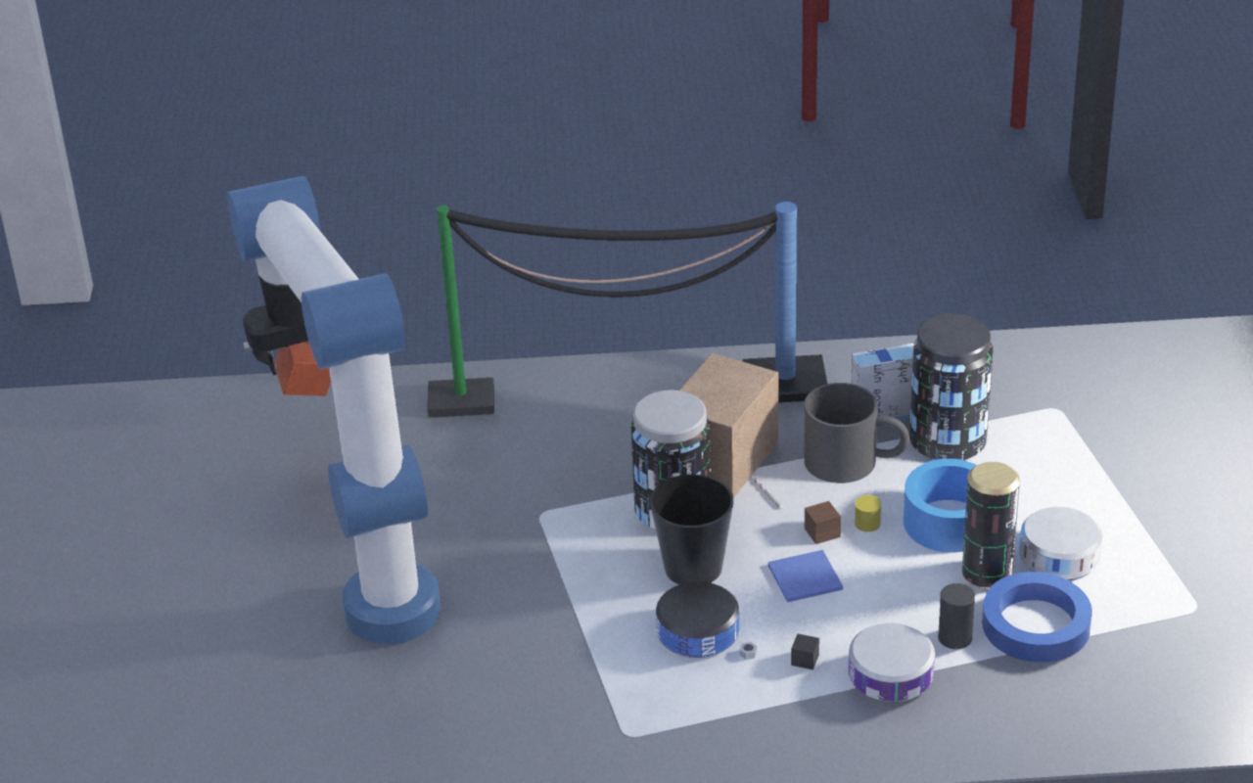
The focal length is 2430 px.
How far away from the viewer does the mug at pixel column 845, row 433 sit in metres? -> Roughly 2.63 m.
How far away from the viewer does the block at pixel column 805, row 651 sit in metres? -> Roughly 2.43 m.
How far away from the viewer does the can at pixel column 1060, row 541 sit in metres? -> Roughly 2.53 m.
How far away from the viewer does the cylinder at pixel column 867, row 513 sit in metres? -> Roughly 2.59 m.
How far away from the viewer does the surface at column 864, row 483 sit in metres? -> Roughly 2.67 m.
